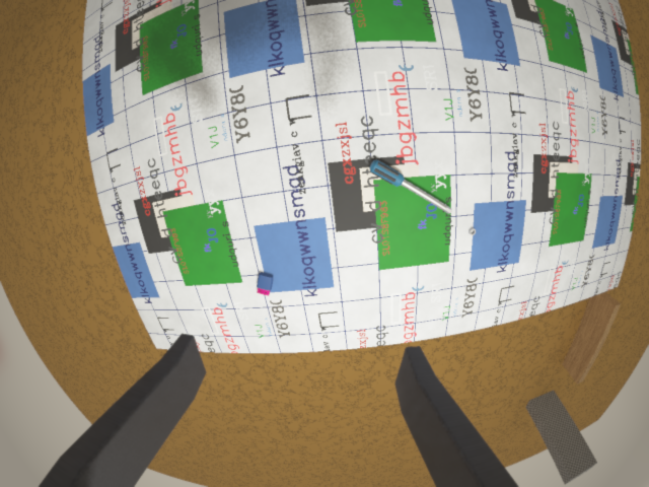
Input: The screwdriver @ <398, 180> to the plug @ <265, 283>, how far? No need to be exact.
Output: The direct distance between the screwdriver @ <398, 180> and the plug @ <265, 283> works out to 0.23 metres.
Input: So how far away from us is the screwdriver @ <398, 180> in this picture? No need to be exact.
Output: Seen from the camera, the screwdriver @ <398, 180> lies at a depth of 0.32 metres.
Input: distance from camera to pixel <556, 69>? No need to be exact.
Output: In this image, the depth of pixel <556, 69> is roughly 0.25 metres.
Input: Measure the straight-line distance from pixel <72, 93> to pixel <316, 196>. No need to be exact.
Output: The estimated distance from pixel <316, 196> to pixel <72, 93> is 1.95 metres.
